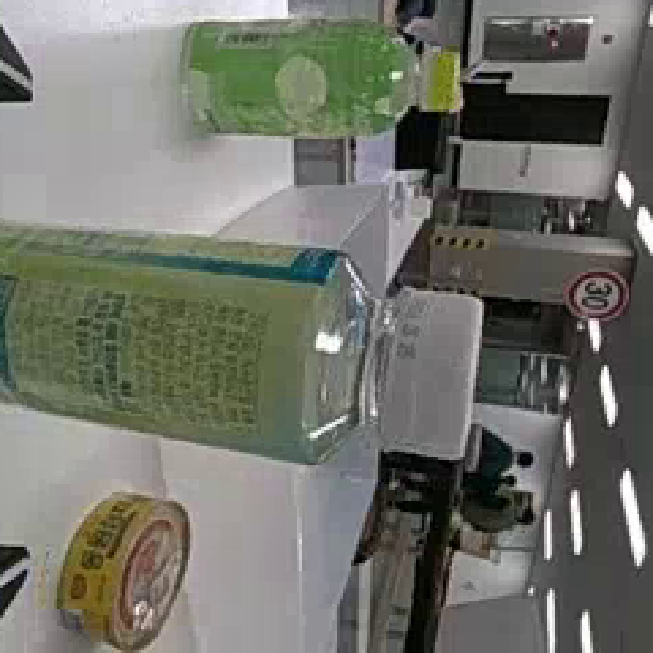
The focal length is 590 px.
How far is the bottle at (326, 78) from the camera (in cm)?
32.9
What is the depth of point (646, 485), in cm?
562.6
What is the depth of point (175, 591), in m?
0.332
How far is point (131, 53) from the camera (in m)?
0.286
